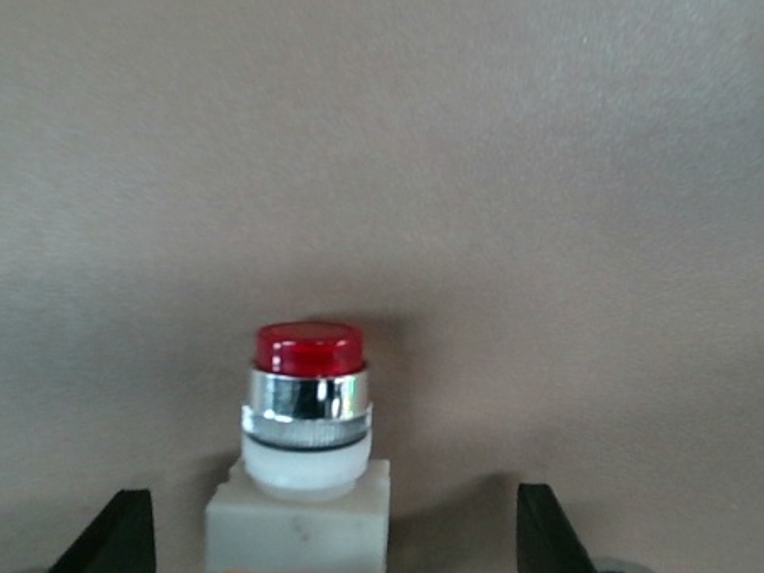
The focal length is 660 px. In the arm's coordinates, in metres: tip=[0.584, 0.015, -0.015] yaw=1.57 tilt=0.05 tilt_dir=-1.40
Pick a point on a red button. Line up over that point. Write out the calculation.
Red button: at (310, 349)
Going straight down, the gripper lands at: (337, 505)
Offset right in the image: about -0.002 m
Offset up in the image: about 0.046 m
Image right, in the arm's axes = (cos(yaw), sin(yaw)) = (cos(1.57), sin(1.57)) = (0.001, 1.000)
Image up, in the arm's axes = (-sin(yaw), cos(yaw)) = (-1.000, 0.001)
Move = offset right * image right + offset up * image up = -0.002 * (0.001, 1.000) + 0.046 * (-1.000, 0.001) = (-0.046, -0.002) m
Target = tip + move = (0.584, 0.015) + (-0.046, -0.002) = (0.538, 0.013) m
Length of the move = sqrt((-0.046)^2 + (-0.002)^2) = 0.046 m
Lined up before moving (within 0.02 m)? 0.046 >= 0.02, so no
